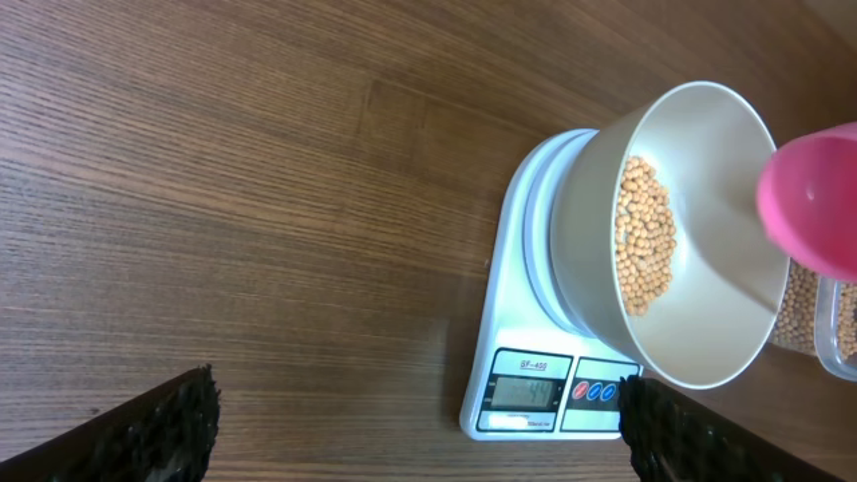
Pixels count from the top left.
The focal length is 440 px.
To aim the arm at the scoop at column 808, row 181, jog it nineteen centimetres to the right and one centimetre up.
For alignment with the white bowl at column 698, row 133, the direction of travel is right.
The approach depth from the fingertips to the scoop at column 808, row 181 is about fourteen centimetres.
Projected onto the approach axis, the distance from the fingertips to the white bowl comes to twenty centimetres.
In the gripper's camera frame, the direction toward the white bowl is up.
